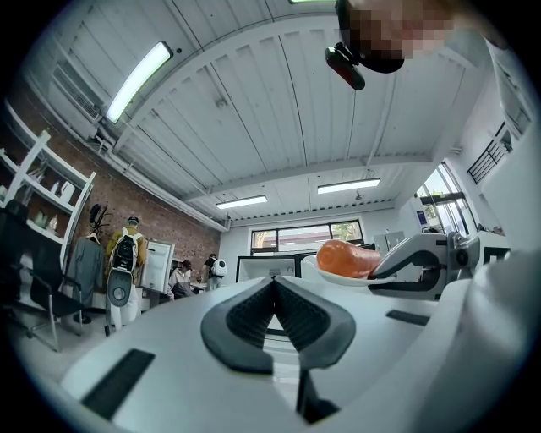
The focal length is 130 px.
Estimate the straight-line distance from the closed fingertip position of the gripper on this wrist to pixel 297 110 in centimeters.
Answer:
191.0

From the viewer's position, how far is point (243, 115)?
141.6 cm

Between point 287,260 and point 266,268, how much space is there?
0.29m

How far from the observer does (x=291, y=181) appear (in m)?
2.66

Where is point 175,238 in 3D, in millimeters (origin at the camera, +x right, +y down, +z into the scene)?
(-2420, 567, 2786)

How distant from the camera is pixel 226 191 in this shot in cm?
264.0

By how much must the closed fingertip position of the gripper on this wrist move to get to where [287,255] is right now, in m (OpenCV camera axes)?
(0.101, 0.203, 0.682)

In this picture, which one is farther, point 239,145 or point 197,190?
point 197,190

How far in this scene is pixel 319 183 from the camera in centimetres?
271.5

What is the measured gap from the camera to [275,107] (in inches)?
52.51

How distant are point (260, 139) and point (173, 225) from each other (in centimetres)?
289.8

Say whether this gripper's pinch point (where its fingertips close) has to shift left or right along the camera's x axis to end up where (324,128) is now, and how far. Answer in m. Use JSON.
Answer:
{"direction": "right", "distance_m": 0.760}

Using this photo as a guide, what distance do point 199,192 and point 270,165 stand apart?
1852 millimetres

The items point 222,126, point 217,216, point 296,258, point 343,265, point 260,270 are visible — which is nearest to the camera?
point 343,265

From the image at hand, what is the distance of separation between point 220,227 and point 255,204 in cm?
149.7

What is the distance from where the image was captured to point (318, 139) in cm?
172.1

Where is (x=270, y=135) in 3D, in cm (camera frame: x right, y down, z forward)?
(0.2, -118.8, 171.4)

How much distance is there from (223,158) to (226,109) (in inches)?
34.79

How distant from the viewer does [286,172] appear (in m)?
2.29

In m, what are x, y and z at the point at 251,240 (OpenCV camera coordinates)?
(-0.679, 0.876, 4.417)

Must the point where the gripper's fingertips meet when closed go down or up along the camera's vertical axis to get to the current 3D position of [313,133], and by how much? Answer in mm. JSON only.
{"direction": "up", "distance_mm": 1268}

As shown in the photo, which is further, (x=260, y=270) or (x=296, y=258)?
(x=260, y=270)

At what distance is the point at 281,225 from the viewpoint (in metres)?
4.31

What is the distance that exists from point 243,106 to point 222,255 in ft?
14.18

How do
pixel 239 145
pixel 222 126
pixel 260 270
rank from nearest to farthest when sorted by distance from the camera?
pixel 260 270 < pixel 222 126 < pixel 239 145

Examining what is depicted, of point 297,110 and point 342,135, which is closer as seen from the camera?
point 297,110

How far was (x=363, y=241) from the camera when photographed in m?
3.26
